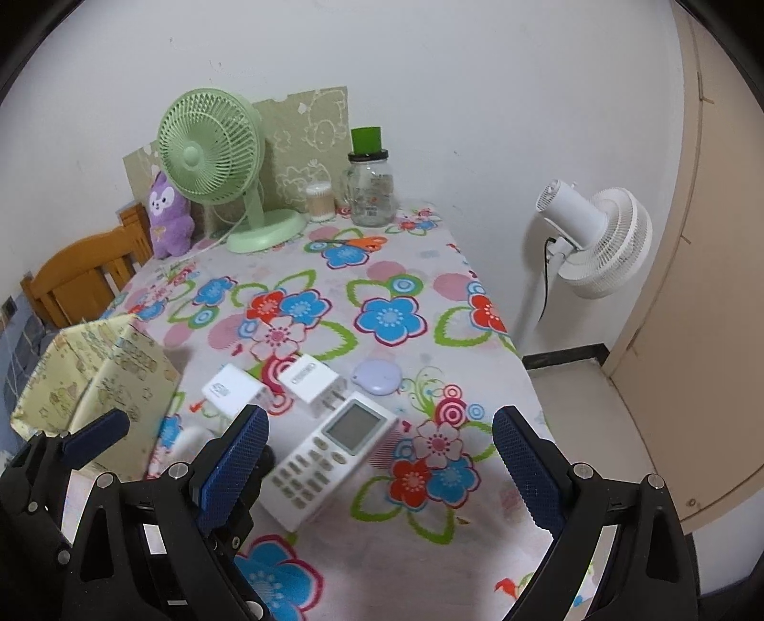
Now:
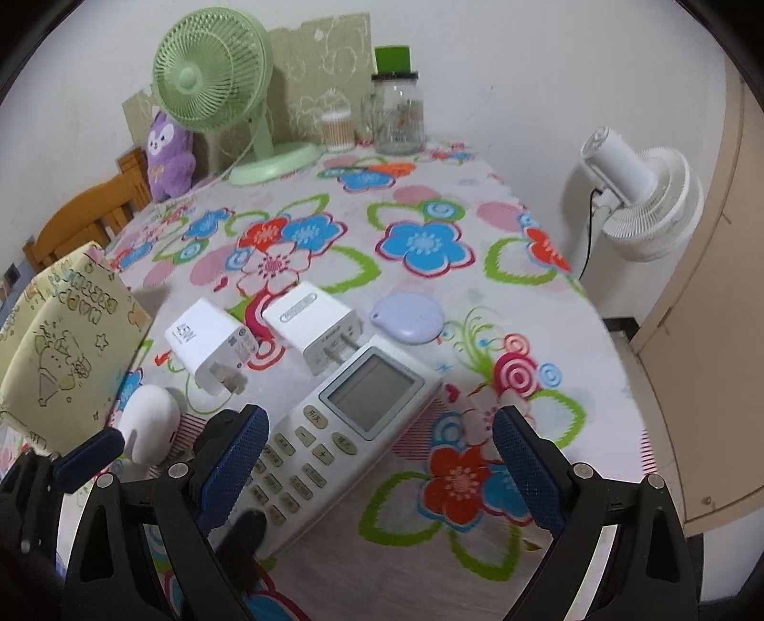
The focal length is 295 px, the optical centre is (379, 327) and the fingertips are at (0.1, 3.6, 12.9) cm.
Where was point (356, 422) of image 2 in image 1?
[345, 445]
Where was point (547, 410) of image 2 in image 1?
[473, 435]
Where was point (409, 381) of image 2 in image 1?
[376, 420]
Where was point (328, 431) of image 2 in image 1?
[328, 451]
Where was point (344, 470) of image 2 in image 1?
[339, 474]
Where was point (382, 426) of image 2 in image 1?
[361, 447]
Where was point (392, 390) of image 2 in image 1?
[366, 425]
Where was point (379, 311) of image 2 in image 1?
[357, 374]
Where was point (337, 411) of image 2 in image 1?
[333, 439]
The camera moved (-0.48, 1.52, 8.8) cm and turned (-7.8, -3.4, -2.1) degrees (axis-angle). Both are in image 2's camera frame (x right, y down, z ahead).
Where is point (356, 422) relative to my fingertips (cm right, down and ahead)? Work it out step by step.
Match in image 1: (345, 445)
Lens distortion: too large to triangulate
Estimated depth ≈ 12.6 cm
Right of the camera = (x - centre x) · depth / focal length = (356 - 379) · 12.6 / 295 = -1.0 cm
Down from the camera = (y - centre y) · depth / focal length = (422 - 327) · 12.6 / 295 = 4.1 cm
From the fingertips = (right, down, depth) - fingertips = (-1.0, 4.1, 12.6) - (0.1, 3.6, 12.9) = (-1.1, 0.5, -0.3) cm
Between the fingers? yes
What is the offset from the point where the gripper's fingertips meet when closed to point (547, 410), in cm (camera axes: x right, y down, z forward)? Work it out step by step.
Match in image 1: (473, 435)
Lens distortion: too large to triangulate
Estimated depth ≈ 13.7 cm
Right of the camera ≈ 9.2 cm
Down from the camera ≈ 4.5 cm
From the fingertips = (right, down, depth) - fingertips = (9.2, 4.5, 13.7) - (0.1, 3.6, 12.9) = (9.1, 0.9, 0.8) cm
Between the fingers? no
